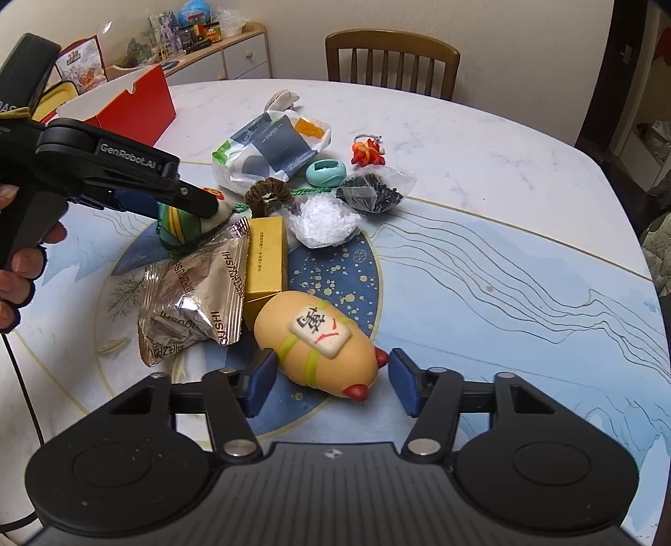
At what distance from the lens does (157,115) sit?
1.311ft

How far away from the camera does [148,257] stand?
0.26m

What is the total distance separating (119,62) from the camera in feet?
2.10

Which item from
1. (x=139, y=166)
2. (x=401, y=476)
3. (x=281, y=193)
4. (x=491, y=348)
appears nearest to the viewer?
(x=401, y=476)

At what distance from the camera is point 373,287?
234mm

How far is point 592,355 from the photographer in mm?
186

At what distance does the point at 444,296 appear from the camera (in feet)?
0.74

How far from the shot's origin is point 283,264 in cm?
21.6

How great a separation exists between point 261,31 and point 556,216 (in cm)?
124.2

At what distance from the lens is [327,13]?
0.85 meters

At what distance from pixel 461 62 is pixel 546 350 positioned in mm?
1115

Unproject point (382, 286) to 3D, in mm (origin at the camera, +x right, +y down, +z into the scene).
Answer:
(38, 4, 234)

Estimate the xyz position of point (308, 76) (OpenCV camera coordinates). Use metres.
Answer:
(-0.100, -0.848, 1.103)

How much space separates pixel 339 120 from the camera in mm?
399

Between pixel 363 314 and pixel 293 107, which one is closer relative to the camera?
pixel 363 314

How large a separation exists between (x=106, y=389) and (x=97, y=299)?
9.5 cm

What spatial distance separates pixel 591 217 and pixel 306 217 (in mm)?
341

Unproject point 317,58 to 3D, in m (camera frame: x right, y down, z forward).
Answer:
(-0.057, -0.887, 1.028)

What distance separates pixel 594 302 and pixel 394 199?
216mm

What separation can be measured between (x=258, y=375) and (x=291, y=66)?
135.2cm

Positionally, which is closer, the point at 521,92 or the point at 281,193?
the point at 281,193

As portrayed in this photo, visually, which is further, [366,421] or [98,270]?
[98,270]

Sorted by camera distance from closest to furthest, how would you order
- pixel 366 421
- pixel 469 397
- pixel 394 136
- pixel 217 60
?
1. pixel 469 397
2. pixel 366 421
3. pixel 394 136
4. pixel 217 60
